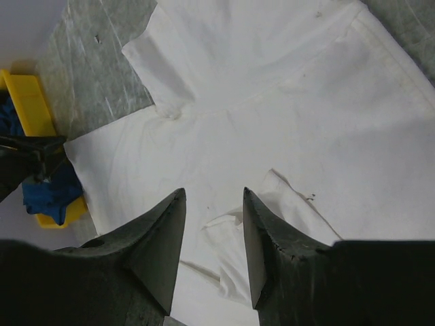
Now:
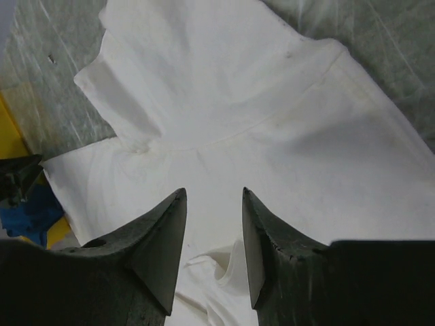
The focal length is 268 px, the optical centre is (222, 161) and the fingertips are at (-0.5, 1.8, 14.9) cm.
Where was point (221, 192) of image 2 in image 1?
[246, 149]
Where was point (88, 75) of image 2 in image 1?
[135, 46]
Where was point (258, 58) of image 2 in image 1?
[292, 19]
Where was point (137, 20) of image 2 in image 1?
out of view
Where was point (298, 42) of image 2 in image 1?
[327, 2]
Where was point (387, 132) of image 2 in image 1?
[398, 75]
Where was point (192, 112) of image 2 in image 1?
[227, 74]
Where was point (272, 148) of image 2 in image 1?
[297, 99]
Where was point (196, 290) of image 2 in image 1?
[210, 254]
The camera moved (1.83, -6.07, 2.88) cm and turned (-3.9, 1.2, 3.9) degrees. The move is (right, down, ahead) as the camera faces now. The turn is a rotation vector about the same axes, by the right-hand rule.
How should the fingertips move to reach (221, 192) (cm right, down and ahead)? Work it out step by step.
Match in image 1: (246, 149)
Lens distortion: small
Without the rotation = (246, 149) rotated by (3.9, -1.2, -3.9) degrees = (239, 129)
Shift in y = 129 − 192 = -63 px
Pixels from centre = 129 − 161 = -32 px
Depth = (focal length × move down − pixels from centre × move ahead) ÷ shift = (268 × (-6.07) − (-32) × 2.88) ÷ (-63) = (-1626.76 − (-92.16)) ÷ (-63) = -1534.6 ÷ (-63) = 24.4 cm
Right of the camera = (x − centre x) × depth ÷ focal length = (221 − 222) × 24.4 ÷ 268 = -0.1 cm
Down from the camera = (y − centre y) × depth ÷ focal length = (192 − 161) × 24.4 ÷ 268 = 2.8 cm
Offset = (right, down, depth) − fingertips = (-0.1, 2.8, 24.4) − (-0.5, 1.8, 14.9) = (0.4, 1.0, 9.5) cm
Between the fingers? no
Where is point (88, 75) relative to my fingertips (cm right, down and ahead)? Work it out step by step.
Match in image 1: (135, 46)
Lens distortion: small
Without the rotation = (135, 46) rotated by (3.9, -1.2, -3.9) degrees = (117, 29)
Shift in y = 29 − 75 = -46 px
Pixels from centre = 29 − 161 = -132 px
Depth = (focal length × move down − pixels from centre × move ahead) ÷ shift = (268 × (-6.07) − (-132) × 2.88) ÷ (-46) = (-1626.76 − (-380.16)) ÷ (-46) = -1246.6 ÷ (-46) = 27.1 cm
Right of the camera ≈ -13.7 cm
Down from the camera ≈ -8.9 cm
Offset = (right, down, depth) − fingertips = (-13.7, -8.9, 27.1) − (-0.5, 1.8, 14.9) = (-13.2, -10.7, 12.2) cm
Between the fingers? no
